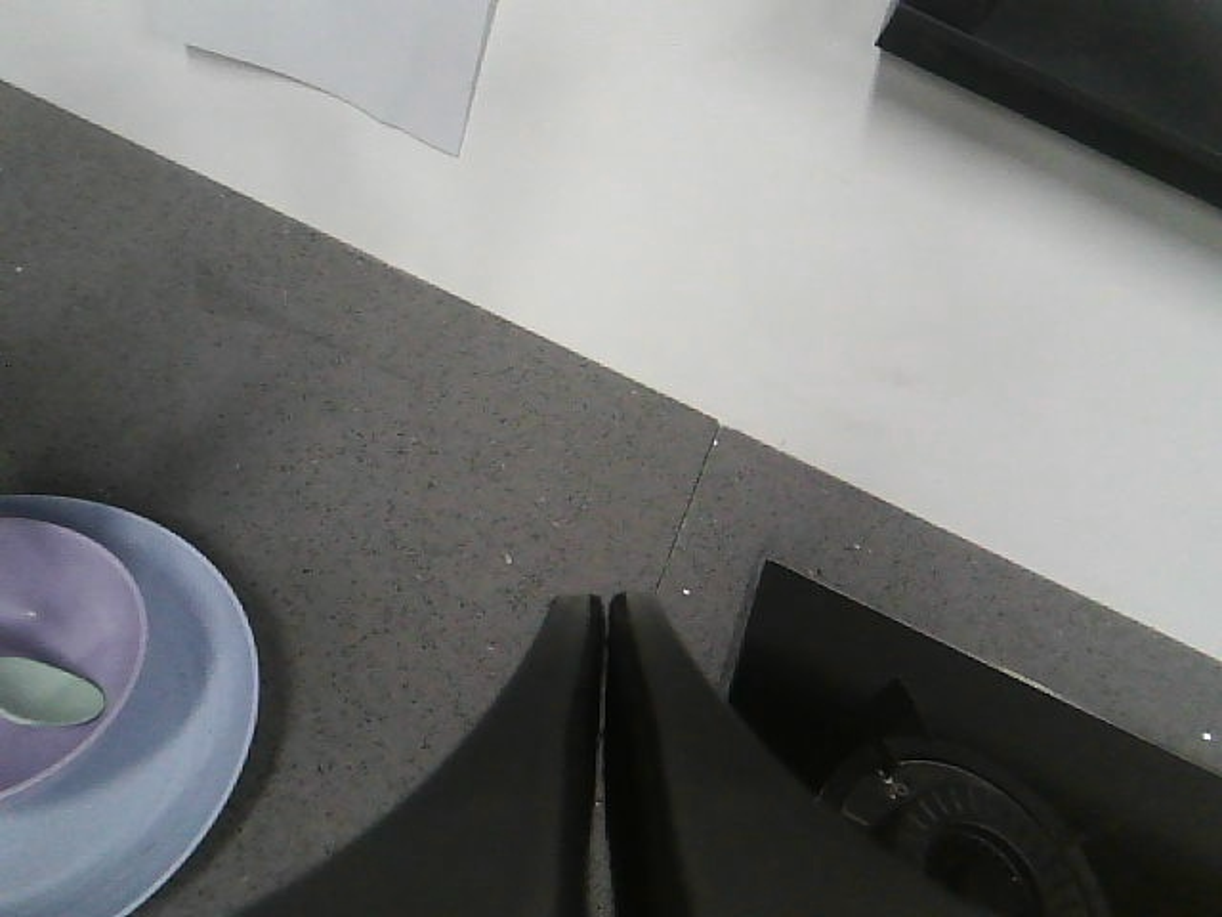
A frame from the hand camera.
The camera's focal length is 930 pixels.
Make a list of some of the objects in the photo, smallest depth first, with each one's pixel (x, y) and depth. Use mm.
- black range hood: [1138, 83], 400 mm
- light blue plate: [113, 826], 408 mm
- pale green spoon: [33, 692], 427 mm
- purple bowl: [67, 602], 457 mm
- black gas stove: [1011, 797], 531 mm
- white paper sheet: [413, 65], 572 mm

